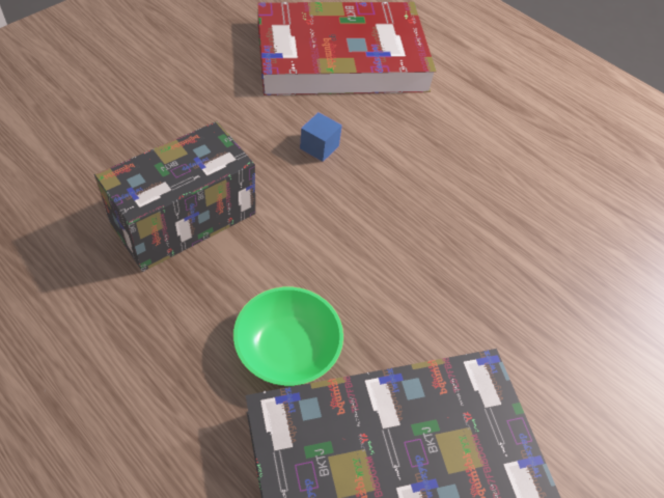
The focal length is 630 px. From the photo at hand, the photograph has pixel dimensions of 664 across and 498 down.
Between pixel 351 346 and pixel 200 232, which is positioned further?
pixel 200 232

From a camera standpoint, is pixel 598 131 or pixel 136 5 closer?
pixel 598 131

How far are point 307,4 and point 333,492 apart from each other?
580mm

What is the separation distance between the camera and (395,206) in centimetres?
63.8

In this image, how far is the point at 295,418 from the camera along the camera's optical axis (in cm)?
46.5

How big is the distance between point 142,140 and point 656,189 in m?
0.55

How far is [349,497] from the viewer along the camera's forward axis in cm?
43.7

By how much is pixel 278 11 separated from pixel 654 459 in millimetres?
612

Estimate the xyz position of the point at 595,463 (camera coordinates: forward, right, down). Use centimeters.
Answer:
(50.4, 20.8, 17.0)

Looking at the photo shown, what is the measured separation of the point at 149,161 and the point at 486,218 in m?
0.33

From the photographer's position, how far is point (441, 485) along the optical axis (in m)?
0.45

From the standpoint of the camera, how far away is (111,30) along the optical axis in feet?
2.50

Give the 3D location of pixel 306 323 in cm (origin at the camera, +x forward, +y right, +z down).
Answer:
(54.5, -2.2, 6.5)

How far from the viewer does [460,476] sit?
452 millimetres

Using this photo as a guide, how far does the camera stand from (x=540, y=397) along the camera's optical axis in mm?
532

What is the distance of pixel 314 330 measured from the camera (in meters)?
0.54

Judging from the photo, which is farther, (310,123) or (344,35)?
(344,35)

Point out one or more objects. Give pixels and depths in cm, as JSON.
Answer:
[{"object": "box", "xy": [178, 194], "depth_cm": 52.8}, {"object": "bowl", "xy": [288, 335], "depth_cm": 53.9}, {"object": "book", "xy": [342, 48], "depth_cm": 72.9}, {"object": "cube", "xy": [320, 136], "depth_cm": 64.3}]
